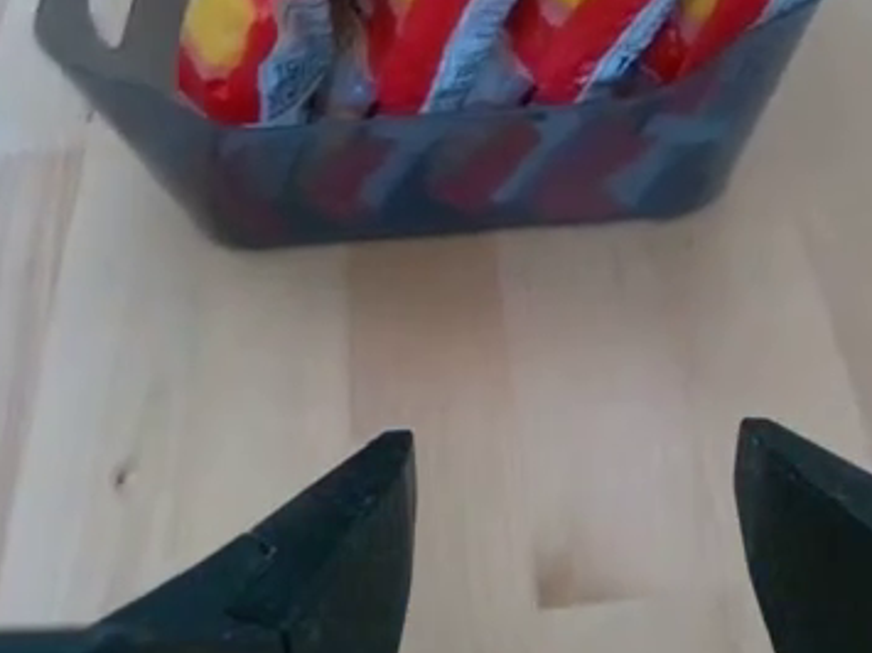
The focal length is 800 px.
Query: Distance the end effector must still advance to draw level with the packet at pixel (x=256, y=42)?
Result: ~102 millimetres
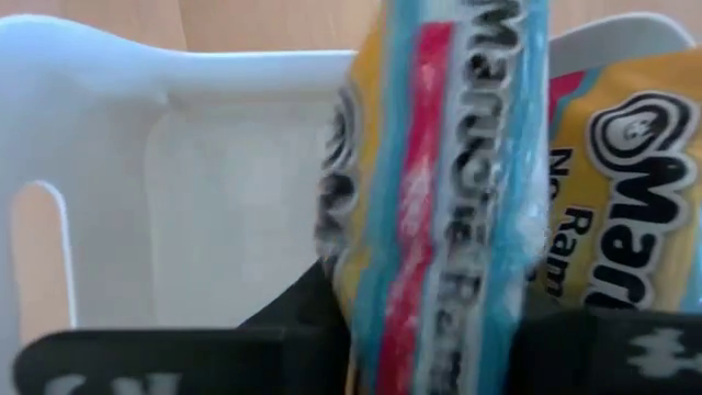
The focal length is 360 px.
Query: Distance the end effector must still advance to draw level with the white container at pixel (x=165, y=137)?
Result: ~54 millimetres
